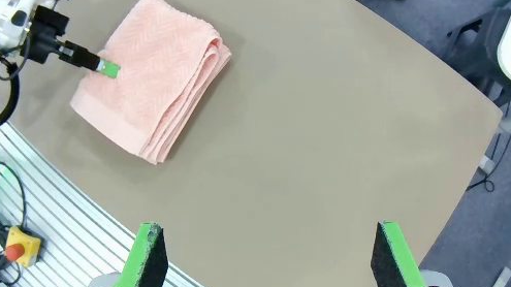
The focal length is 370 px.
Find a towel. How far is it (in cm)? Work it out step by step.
Position in the image: (168, 53)
Edges: (110, 140), (190, 15)
Apparent size = √((190 - 110)² + (140 - 15)²) = 148 px
Physical size ≈ 25.3 cm
Distance = focal length × physical size / apparent size = 370 × 25.3 / 148 = 63.2 cm
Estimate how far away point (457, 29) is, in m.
1.484
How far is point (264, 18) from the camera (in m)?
0.681
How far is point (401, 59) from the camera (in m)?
0.665
